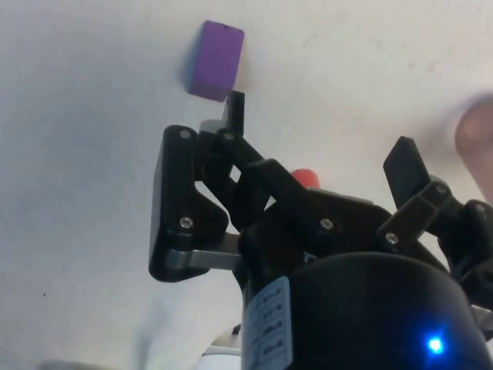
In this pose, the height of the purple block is 3 cm.
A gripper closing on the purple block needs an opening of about 3 cm.
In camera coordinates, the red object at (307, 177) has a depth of 41 cm.
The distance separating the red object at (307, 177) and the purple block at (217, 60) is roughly 13 cm.
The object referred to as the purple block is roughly 6 cm long.
